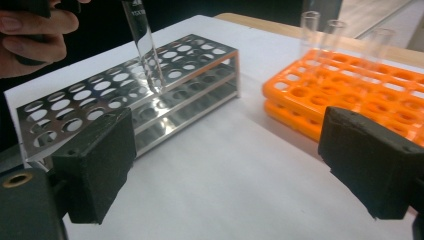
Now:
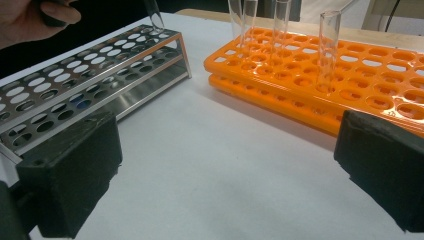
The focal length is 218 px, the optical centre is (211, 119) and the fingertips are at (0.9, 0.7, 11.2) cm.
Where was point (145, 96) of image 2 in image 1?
[191, 117]
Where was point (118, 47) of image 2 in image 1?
[167, 60]
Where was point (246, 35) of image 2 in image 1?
[309, 57]
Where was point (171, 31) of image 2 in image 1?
[225, 46]
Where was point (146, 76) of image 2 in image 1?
[196, 96]
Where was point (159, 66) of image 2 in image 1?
[210, 85]
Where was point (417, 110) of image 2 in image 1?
out of view
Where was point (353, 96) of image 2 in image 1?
out of view
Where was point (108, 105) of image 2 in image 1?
[154, 126]
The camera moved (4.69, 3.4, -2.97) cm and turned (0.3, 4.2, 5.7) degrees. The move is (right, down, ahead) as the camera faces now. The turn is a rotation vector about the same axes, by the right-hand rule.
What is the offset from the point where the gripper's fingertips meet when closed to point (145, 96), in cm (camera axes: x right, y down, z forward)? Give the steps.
Match in image 1: (191, 117)
Lens distortion: small
Corrected for the turn = (191, 117) rotated by (-0.3, -4.2, -5.7) degrees = (175, 121)
Disparity in x = 175 - 145 = 30 px
Pixels from centre = 175 - 211 = -36 px
Depth = (focal length * move right - pixels from centre * move ahead) / disparity = (218 * 4.69 - (-36) * (-2.97)) / 30 = (1022.42 - 106.92) / 30 = 915.5 / 30 = 30.5 cm
Right of the camera = (x - centre x) * depth / focal length = (145 - 211) * 30.5 / 218 = -9.2 cm
Down from the camera = (y - centre y) * depth / focal length = (96 - 119) * 30.5 / 218 = -3.2 cm
Offset = (right, down, depth) - fingertips = (-9.2, -3.2, 30.5) - (0.9, 0.7, 11.2) = (-10.1, -3.9, 19.3) cm
Between the fingers? no
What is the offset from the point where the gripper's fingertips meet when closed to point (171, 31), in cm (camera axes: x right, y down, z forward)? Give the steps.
Match in image 1: (225, 46)
Lens distortion: small
Corrected for the turn = (225, 46) rotated by (-0.3, -4.2, -5.7) degrees = (202, 47)
Disparity in x = 202 - 171 = 31 px
Pixels from centre = 202 - 211 = -9 px
Depth = (focal length * move right - pixels from centre * move ahead) / disparity = (218 * 4.69 - (-9) * (-2.97)) / 31 = (1022.42 - 26.73) / 31 = 995.69 / 31 = 32.1 cm
Right of the camera = (x - centre x) * depth / focal length = (171 - 211) * 32.1 / 218 = -5.9 cm
Down from the camera = (y - centre y) * depth / focal length = (31 - 119) * 32.1 / 218 = -13.0 cm
Offset = (right, down, depth) - fingertips = (-5.9, -13.0, 32.1) - (0.9, 0.7, 11.2) = (-6.8, -13.7, 20.9) cm
Between the fingers? no
